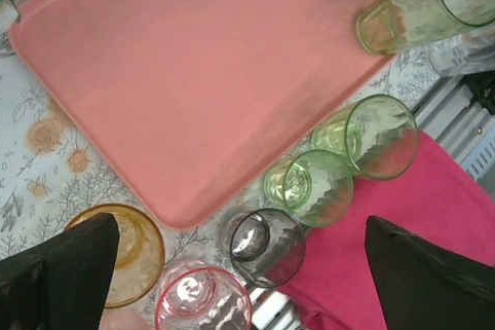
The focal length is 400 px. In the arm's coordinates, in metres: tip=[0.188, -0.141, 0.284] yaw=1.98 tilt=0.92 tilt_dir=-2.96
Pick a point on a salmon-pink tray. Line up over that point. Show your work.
Salmon-pink tray: pixel (193, 69)
Where the gripper would land: (169, 197)
Offset right in the image ≈ 0.025 m
Offset up in the image ≈ 0.134 m
Image right, in the arm's axes = (cos(yaw), sin(yaw)) = (cos(1.98), sin(1.98)) = (-0.398, 0.917)
Image up, in the arm's axes = (-sin(yaw), cos(yaw)) = (-0.917, -0.398)
Move = offset right × image right + offset up × image up = 0.025 × (-0.398, 0.917) + 0.134 × (-0.917, -0.398) = (-0.133, -0.030) m
Goal = tip + move = (0.188, -0.141) + (-0.133, -0.030) = (0.055, -0.171) m
Distance to move = √((-0.133)² + (-0.030)²) = 0.136 m
Already lined up (within 0.02 m)? 0.136 ≥ 0.02, so no
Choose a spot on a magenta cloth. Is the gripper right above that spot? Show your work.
Magenta cloth: pixel (435, 202)
Where the gripper would land: (169, 197)
Offset right in the image ≈ 0.302 m
Offset up in the image ≈ -0.009 m
Image right, in the arm's axes = (cos(yaw), sin(yaw)) = (cos(1.98), sin(1.98)) = (-0.398, 0.917)
Image up, in the arm's axes = (-sin(yaw), cos(yaw)) = (-0.917, -0.398)
Move = offset right × image right + offset up × image up = 0.302 × (-0.398, 0.917) + (-0.009) × (-0.917, -0.398) = (-0.112, 0.281) m
Goal = tip + move = (0.188, -0.141) + (-0.112, 0.281) = (0.076, 0.140) m
Distance to move = √((-0.112)² + 0.281²) = 0.302 m
Lined up (within 0.02 m)? 0.302 ≥ 0.02, so no
